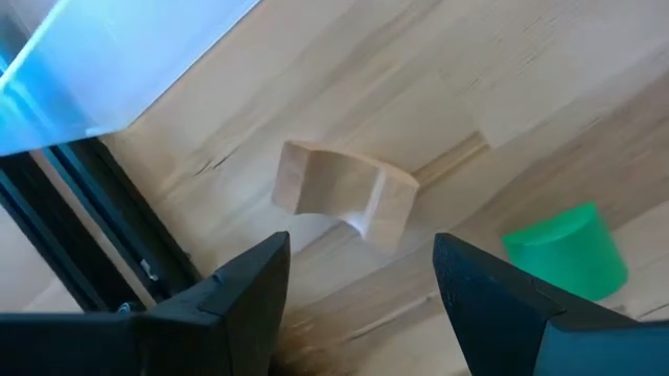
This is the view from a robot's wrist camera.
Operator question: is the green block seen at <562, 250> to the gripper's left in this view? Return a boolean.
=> false
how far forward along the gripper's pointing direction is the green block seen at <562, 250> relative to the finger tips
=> 2.2 cm
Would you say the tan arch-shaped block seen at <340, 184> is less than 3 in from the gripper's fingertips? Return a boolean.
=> true
